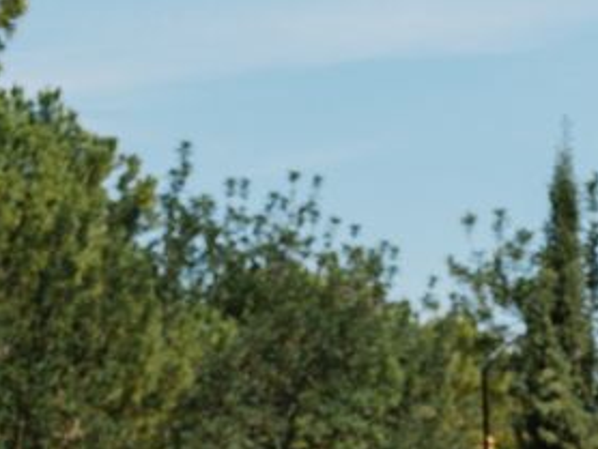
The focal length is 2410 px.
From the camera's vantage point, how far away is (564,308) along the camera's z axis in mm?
32839

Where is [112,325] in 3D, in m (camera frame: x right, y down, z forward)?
(-2.31, 1.26, 29.89)

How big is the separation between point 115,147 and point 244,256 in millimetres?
4551

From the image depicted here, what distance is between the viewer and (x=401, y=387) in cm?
3686

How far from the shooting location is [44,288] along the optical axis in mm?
29435

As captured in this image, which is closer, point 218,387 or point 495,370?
point 218,387

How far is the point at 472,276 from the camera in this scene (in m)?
41.4

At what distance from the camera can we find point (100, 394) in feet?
97.6

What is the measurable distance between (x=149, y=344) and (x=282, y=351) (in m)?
5.67

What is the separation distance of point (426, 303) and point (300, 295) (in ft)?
15.3

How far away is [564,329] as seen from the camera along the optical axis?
32.9 meters

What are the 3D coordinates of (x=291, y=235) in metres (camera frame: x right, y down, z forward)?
(-0.12, 0.17, 38.36)

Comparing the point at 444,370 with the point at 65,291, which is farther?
the point at 444,370

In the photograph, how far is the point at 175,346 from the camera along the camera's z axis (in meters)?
31.9

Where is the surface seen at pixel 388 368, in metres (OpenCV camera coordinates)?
(1.35, 2.18, 36.42)

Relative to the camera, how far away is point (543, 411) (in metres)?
31.4

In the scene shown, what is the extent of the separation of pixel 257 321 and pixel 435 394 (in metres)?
3.82

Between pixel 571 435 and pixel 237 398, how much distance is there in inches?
201

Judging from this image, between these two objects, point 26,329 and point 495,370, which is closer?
point 26,329

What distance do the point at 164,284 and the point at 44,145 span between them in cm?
678

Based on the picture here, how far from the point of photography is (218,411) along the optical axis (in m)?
34.1
